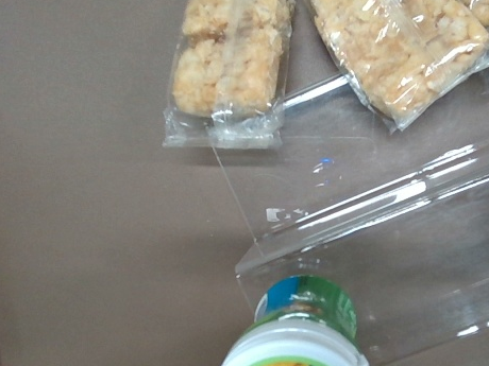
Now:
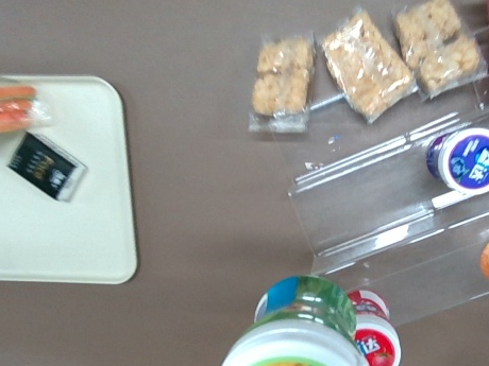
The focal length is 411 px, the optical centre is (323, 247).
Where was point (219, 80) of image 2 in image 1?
[122, 57]
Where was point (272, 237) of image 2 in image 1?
[224, 330]
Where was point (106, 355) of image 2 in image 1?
out of view
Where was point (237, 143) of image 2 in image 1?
[158, 170]
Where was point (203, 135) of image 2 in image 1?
[98, 155]
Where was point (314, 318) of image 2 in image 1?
moved
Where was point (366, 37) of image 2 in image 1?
out of view
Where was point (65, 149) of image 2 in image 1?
out of view
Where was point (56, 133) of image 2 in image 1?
out of view
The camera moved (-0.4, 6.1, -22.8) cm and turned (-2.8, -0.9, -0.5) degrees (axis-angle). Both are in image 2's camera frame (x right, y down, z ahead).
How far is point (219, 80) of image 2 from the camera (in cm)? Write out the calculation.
Match in image 1: (122, 57)
Lens distortion: small
Without the rotation = (122, 57) rotated by (2.8, 0.9, 0.5) degrees = (127, 32)
Parallax in x = 127 - 219 = -92 px
Pixels from centre = 127 - 323 = -196 px
Depth = (focal length × move right - pixels from centre × move ahead) / parallax = (411 × (-0.4) - (-196) × (-22.8)) / (-92) = (-164.4 - 4468.8) / (-92) = -4633.2 / (-92) = 50.4 cm
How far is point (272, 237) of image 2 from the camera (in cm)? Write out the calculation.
Match in image 1: (224, 330)
Lens distortion: small
Without the rotation = (224, 330) rotated by (2.8, 0.9, 0.5) degrees = (231, 308)
Parallax in y = 308 - 237 = 71 px
Pixels from centre = 308 - 247 = 61 px
Depth = (focal length × move down - pixels from centre × move ahead) / parallax = (411 × 6.1 - 61 × (-22.8)) / 71 = (2507.1 - (-1390.8)) / 71 = 3897.9 / 71 = 54.9 cm
